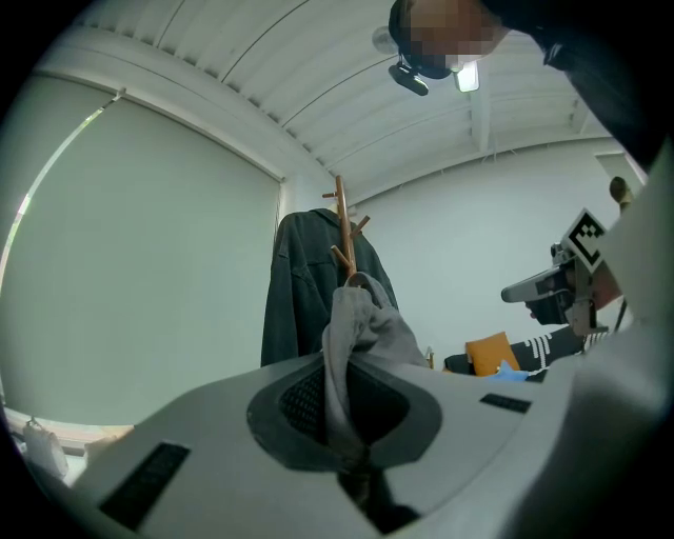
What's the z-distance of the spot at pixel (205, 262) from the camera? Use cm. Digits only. 84.0
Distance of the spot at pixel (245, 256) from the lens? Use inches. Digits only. 43.1
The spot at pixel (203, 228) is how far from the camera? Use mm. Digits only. 855
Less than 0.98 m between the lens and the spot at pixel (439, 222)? No.
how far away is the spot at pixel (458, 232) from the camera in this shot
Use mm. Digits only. 1465
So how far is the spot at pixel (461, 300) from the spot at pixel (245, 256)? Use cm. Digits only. 200.1
